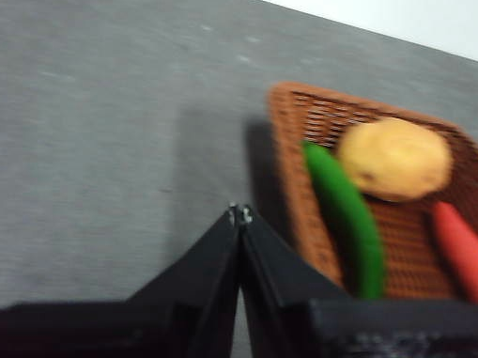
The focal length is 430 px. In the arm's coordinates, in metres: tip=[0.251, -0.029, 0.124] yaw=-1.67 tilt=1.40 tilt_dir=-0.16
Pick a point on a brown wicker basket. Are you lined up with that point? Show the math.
Brown wicker basket: at (308, 108)
Where the gripper would land, going straight down: below the picture
Offset right in the picture ≈ 0.083 m
Offset up in the picture ≈ 0.230 m
Picture right, in the arm's axes = (cos(yaw), sin(yaw)) = (cos(-1.67), sin(-1.67)) = (-0.099, -0.995)
Picture up, in the arm's axes = (-sin(yaw), cos(yaw)) = (0.995, -0.099)
Move = offset right × picture right + offset up × picture up = 0.083 × (-0.099, -0.995) + 0.230 × (0.995, -0.099) = (0.221, -0.105) m
Goal = tip + move = (0.251, -0.029) + (0.221, -0.105) = (0.472, -0.134) m
Distance to move = √(0.221² + (-0.105)²) = 0.245 m
Lined up (within 0.02 m)? 0.245 ≥ 0.02, so no
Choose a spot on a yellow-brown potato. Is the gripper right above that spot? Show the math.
Yellow-brown potato: at (394, 159)
Where the gripper would land, going straight down: below the picture
Offset right in the picture ≈ 0.138 m
Offset up in the picture ≈ 0.162 m
Picture right, in the arm's axes = (cos(yaw), sin(yaw)) = (cos(-1.67), sin(-1.67)) = (-0.099, -0.995)
Picture up, in the arm's axes = (-sin(yaw), cos(yaw)) = (0.995, -0.099)
Move = offset right × picture right + offset up × picture up = 0.138 × (-0.099, -0.995) + 0.162 × (0.995, -0.099) = (0.148, -0.153) m
Goal = tip + move = (0.251, -0.029) + (0.148, -0.153) = (0.399, -0.182) m
Distance to move = √(0.148² + (-0.153)²) = 0.213 m
Lined up (within 0.02 m)? 0.213 ≥ 0.02, so no
